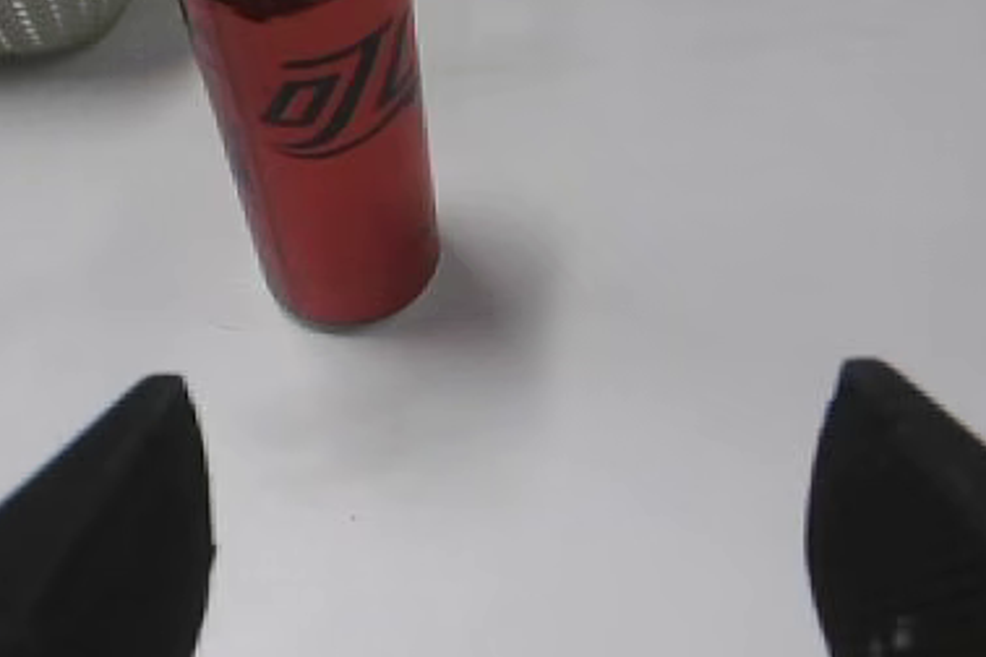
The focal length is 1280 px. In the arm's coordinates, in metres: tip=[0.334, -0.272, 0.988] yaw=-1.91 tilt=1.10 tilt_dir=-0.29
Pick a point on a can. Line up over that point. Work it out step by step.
Can: pixel (316, 108)
Where the gripper would land: below the image
Error right in the image ≈ -0.056 m
Error up in the image ≈ 0.158 m
Image right, in the arm's axes = (cos(yaw), sin(yaw)) = (cos(-1.91), sin(-1.91)) = (-0.333, -0.943)
Image up, in the arm's axes = (-sin(yaw), cos(yaw)) = (0.943, -0.333)
Move = error right × image right + error up × image up = -0.056 × (-0.333, -0.943) + 0.158 × (0.943, -0.333) = (0.168, 0.000) m
Target = tip + move = (0.334, -0.272) + (0.168, 0.000) = (0.502, -0.272) m
Distance to move = √(0.168² + 0.000²) = 0.168 m
Lined up before the move (within 0.02 m)? 0.168 ≥ 0.02, so no
